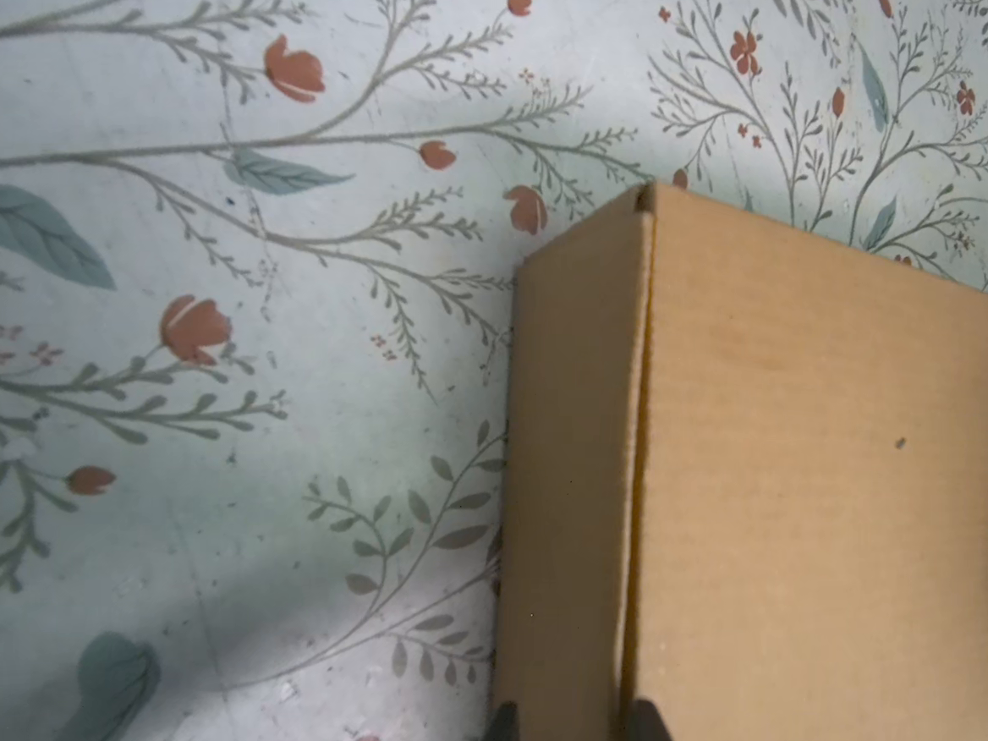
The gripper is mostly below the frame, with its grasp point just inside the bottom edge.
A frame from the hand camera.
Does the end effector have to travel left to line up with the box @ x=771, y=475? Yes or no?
No.
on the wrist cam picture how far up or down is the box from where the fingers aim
Up 2.5 cm.
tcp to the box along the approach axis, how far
Roughly 3.4 cm.
